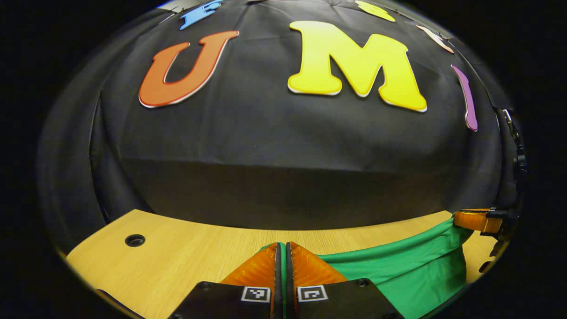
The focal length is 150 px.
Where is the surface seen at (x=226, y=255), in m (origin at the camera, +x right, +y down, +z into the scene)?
(-0.109, 0.205, 0.216)

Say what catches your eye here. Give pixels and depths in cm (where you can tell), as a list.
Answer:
- green shirt (404, 270)
- wooden table (180, 256): 17.6 cm

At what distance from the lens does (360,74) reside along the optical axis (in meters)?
0.249

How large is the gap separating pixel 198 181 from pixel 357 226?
39.2 centimetres

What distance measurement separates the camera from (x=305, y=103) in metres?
0.258

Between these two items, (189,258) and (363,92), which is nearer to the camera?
(189,258)

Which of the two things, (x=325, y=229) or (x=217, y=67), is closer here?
(x=217, y=67)

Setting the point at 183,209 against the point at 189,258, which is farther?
the point at 183,209

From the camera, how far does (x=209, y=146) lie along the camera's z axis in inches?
10.09

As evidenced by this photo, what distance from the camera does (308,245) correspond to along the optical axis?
0.258m

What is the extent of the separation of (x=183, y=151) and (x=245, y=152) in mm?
132

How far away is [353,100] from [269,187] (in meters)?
0.260

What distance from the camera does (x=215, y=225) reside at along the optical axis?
0.967 feet

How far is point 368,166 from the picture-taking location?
0.922 ft

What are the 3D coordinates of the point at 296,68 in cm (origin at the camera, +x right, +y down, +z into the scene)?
(2.6, -20.6, 24.8)

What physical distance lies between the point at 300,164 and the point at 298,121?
8.9 cm

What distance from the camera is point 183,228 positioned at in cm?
26.5

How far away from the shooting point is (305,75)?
0.816 ft
